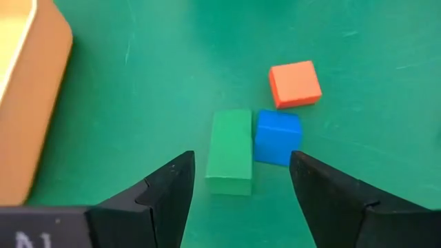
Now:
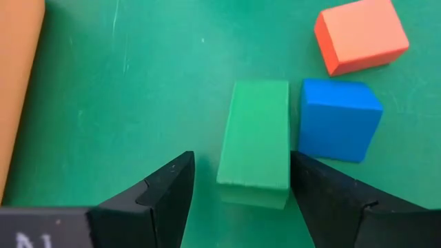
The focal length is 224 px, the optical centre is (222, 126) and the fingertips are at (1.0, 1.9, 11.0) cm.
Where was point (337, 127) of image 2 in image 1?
[277, 143]
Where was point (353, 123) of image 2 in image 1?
[286, 140]
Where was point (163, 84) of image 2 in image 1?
[161, 106]
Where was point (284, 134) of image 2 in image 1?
[249, 145]
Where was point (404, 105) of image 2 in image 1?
[320, 131]
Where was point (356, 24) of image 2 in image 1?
[291, 78]
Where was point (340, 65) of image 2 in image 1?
[281, 103]
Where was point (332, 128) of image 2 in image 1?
[274, 143]
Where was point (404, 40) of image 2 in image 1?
[319, 91]
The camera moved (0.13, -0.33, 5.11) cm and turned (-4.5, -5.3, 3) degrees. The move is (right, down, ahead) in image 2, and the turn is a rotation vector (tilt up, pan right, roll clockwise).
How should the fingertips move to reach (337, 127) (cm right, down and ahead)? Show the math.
Same point in image 1: (277, 143)
Lens distortion: small
Corrected for the turn = (277, 143) rotated by (4.5, 5.3, -3) degrees = (300, 122)
Disparity in x = 300 − 337 = -37 px
Pixels from centre = 300 − 222 = 78 px
Depth = (focal length × move right − pixels from centre × move ahead) ÷ disparity = (224 × 0.13 − 78 × 5.11) ÷ (-37) = (29.12 − 398.58) ÷ (-37) = -369.46 ÷ (-37) = 10.0 cm
Right of the camera = (x − centre x) × depth ÷ focal length = (337 − 222) × 10.0 ÷ 224 = 5.1 cm
Down from the camera = (y − centre y) × depth ÷ focal length = (127 − 126) × 10.0 ÷ 224 = 0.0 cm
Offset = (right, down, depth) − fingertips = (5.1, 0.0, 10.0) − (1.0, 1.9, 11.0) = (4.1, -1.9, -1.0) cm
If I closed now, would that point be between the fingertips? no
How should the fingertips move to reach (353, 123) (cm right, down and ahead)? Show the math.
Same point in image 1: (286, 140)
Lens distortion: small
Corrected for the turn = (286, 140) rotated by (4.5, 5.3, -3) degrees = (309, 119)
Disparity in x = 309 − 353 = -44 px
Pixels from centre = 309 − 222 = 87 px
Depth = (focal length × move right − pixels from centre × move ahead) ÷ disparity = (224 × 0.13 − 87 × 5.11) ÷ (-44) = (29.12 − 444.57) ÷ (-44) = -415.45 ÷ (-44) = 9.4 cm
Right of the camera = (x − centre x) × depth ÷ focal length = (353 − 222) × 9.4 ÷ 224 = 5.5 cm
Down from the camera = (y − centre y) × depth ÷ focal length = (123 − 126) × 9.4 ÷ 224 = -0.1 cm
Offset = (right, down, depth) − fingertips = (5.5, -0.1, 9.4) − (1.0, 1.9, 11.0) = (4.5, -2.0, -1.6) cm
If I closed now, would that point be between the fingertips? no
